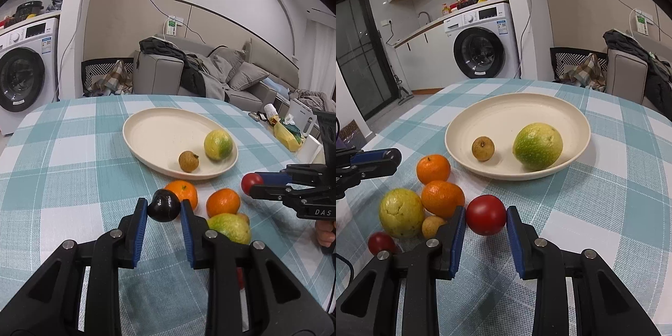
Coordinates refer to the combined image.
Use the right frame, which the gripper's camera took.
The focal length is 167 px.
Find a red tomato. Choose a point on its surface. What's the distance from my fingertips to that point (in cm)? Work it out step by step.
Where the fingertips would meet: pixel (486, 216), depth ≈ 12.9 cm
Red tomato: pixel (486, 214), depth ≈ 10.4 cm
Forward = object depth − fingertip depth = 10.4 − 12.9 = -2.5 cm
Right of the fingertips ≈ -0.1 cm
Down from the fingertips ≈ -0.9 cm
Total distance = √(forward² + right² + down²) = √((-2.5)² + (-0.1)² + (-0.9)²) = 2.7 cm
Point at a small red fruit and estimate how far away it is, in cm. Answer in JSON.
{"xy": [381, 242], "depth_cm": 11.7}
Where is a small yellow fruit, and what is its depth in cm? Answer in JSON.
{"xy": [433, 226], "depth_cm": 12.6}
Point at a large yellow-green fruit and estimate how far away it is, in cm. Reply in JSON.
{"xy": [401, 212], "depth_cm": 11.9}
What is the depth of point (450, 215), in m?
0.137
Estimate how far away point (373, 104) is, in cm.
165.9
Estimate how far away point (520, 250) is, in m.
0.073
